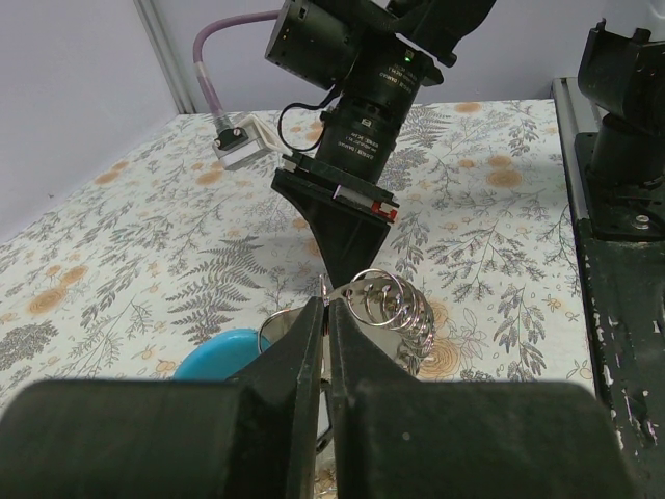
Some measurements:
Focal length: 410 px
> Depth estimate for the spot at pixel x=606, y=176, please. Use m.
0.398 m from the camera.
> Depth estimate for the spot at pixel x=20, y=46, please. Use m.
0.581 m from the camera.
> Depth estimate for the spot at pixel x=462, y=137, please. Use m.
0.556 m from the camera.
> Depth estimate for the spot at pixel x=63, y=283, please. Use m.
0.457 m from the camera.
